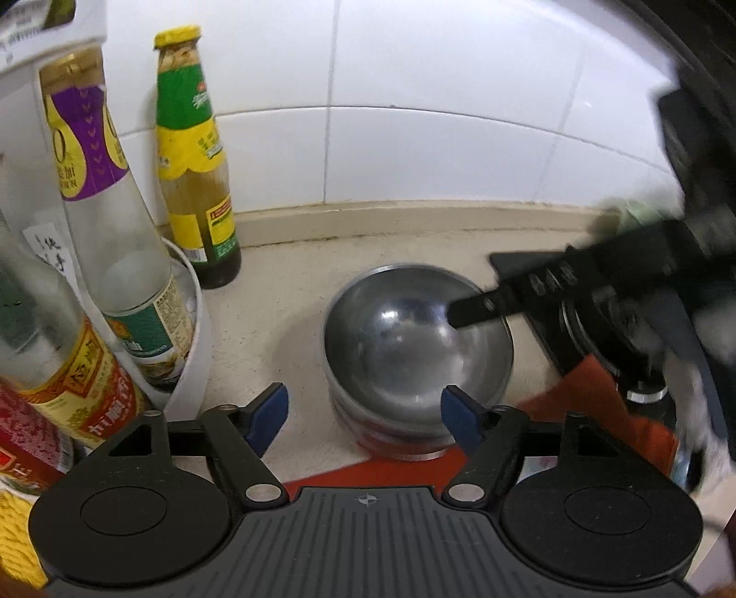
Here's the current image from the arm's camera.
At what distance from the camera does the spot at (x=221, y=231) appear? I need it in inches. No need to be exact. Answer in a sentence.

The range from the camera to the spot at (x=221, y=231) is 12 in.

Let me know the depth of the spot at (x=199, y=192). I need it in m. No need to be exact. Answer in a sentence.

The range from the camera to the spot at (x=199, y=192) is 0.25 m.

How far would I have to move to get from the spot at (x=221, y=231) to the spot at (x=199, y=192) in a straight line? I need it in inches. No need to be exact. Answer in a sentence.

Measured in 3D, the distance from the spot at (x=221, y=231) to the spot at (x=199, y=192) is 2 in.

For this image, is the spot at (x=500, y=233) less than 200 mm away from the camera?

no

